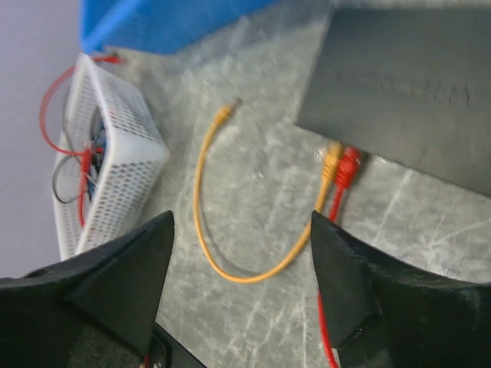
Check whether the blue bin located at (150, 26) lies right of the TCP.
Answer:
No
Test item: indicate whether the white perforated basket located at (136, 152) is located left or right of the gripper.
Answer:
Looks like left.
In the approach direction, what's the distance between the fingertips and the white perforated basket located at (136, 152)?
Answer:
Looks like 8.7 inches.
